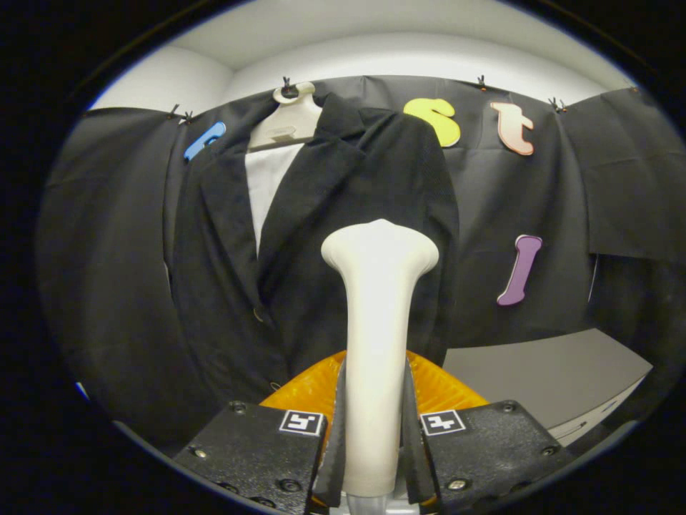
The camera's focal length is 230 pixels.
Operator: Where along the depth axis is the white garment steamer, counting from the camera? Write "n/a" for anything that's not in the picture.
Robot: 12.1 centimeters.
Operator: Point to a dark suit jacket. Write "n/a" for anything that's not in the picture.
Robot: (307, 224)
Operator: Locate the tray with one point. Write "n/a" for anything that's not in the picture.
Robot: n/a
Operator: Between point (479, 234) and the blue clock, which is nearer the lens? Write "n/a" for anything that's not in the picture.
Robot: n/a
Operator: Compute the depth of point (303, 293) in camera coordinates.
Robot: 26.1 centimeters.
